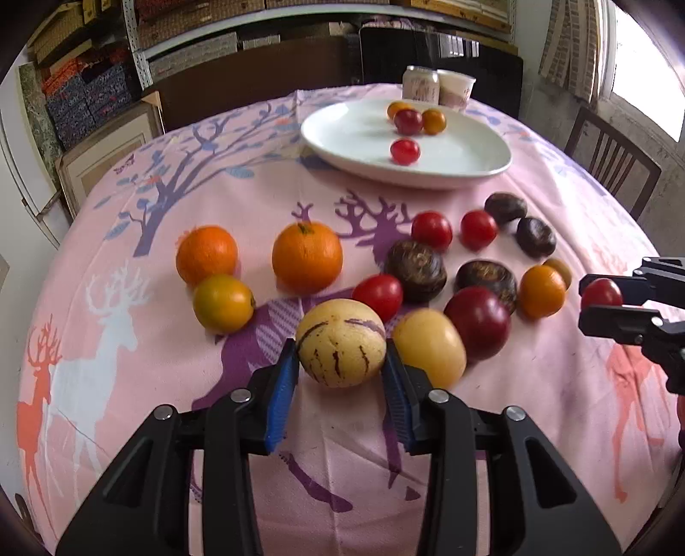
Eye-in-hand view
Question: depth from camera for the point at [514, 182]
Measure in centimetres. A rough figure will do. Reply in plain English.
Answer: The point at [514, 182] has a depth from the camera of 25 cm.

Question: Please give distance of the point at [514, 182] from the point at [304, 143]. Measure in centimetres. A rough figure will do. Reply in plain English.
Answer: The distance of the point at [514, 182] from the point at [304, 143] is about 27 cm.

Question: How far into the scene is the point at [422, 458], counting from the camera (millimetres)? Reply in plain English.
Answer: The point at [422, 458] has a depth from the camera of 107 mm.

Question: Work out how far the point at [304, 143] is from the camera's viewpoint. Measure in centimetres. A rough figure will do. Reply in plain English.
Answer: Seen from the camera, the point at [304, 143] lies at a depth of 31 cm.

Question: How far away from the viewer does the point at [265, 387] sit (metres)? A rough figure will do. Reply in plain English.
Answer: From the lens, the point at [265, 387] is about 0.08 m away.

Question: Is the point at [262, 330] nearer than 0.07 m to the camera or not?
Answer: no

